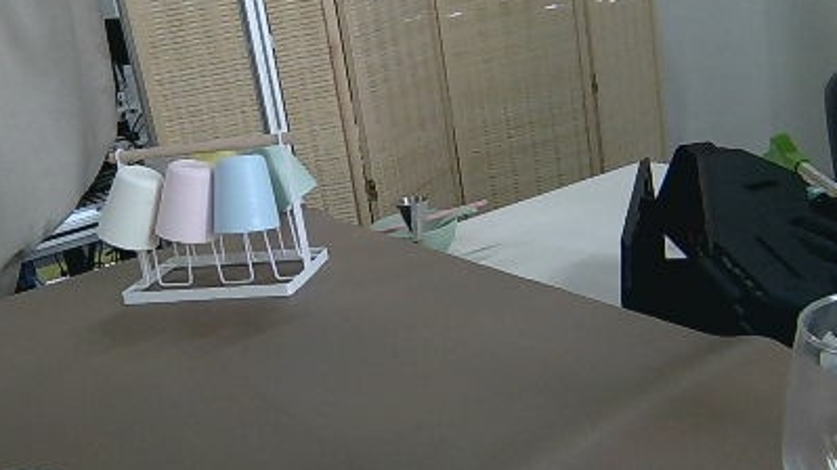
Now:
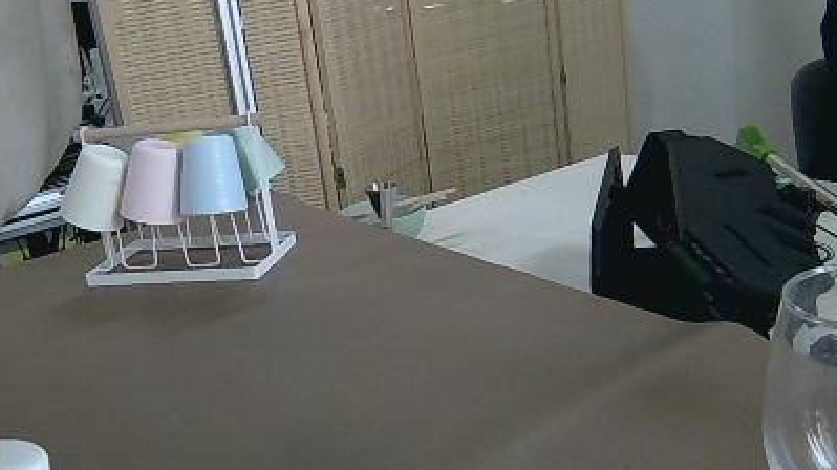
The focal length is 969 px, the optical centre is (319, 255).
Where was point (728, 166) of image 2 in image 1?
[759, 178]
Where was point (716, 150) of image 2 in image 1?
[746, 161]
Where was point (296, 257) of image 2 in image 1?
[329, 273]
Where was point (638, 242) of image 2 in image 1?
[670, 253]
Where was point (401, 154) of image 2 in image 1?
[432, 165]
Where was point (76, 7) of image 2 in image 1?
[110, 25]
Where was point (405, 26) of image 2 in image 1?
[435, 37]
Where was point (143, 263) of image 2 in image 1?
[178, 280]
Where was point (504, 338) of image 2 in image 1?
[535, 354]
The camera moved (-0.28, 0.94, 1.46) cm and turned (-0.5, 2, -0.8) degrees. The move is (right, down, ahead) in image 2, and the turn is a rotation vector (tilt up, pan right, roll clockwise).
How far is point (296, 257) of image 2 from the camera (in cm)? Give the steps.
Match in image 1: (329, 273)
Lens distortion: small
Without the rotation = (329, 273) rotated by (0.5, -2, 0.8) degrees = (295, 264)
Disparity in y = 264 − 257 = 7 px, too small to triangulate
Depth ≈ 114.7 cm
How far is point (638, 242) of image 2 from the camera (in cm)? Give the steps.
Match in image 1: (670, 253)
Lens distortion: small
Without the rotation = (670, 253) rotated by (0.5, -2, 0.8) degrees = (632, 249)
Disparity in y = 249 − 242 = 7 px, too small to triangulate
Depth ≈ 99.1 cm
